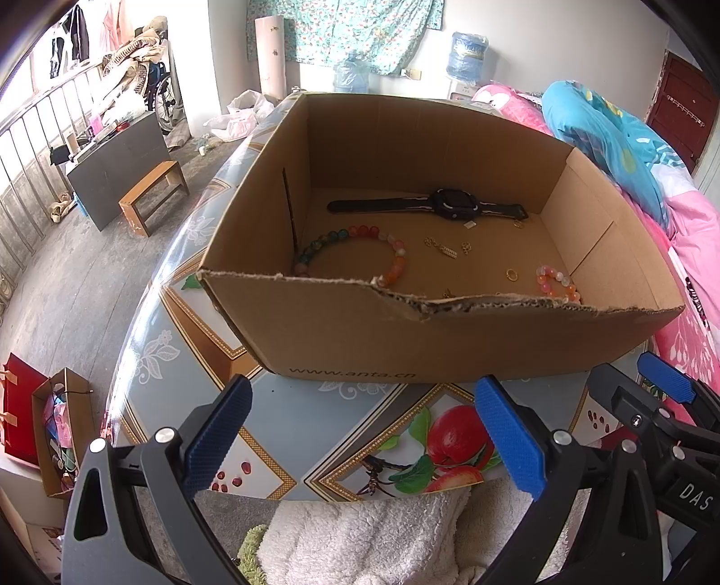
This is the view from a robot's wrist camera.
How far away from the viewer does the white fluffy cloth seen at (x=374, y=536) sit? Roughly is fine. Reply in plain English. The distance from the camera to the white fluffy cloth seen at (x=374, y=536) is 14 cm.
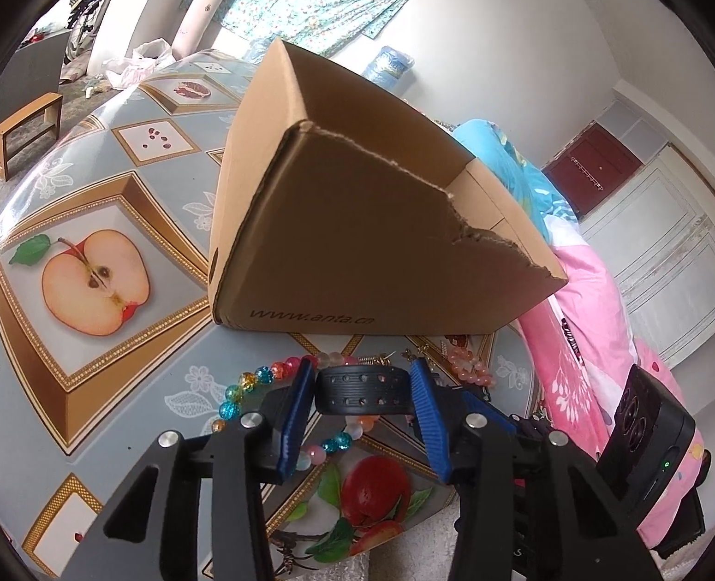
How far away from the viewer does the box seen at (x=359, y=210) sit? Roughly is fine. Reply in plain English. The distance from the camera to the box seen at (x=359, y=210) is 9 cm.
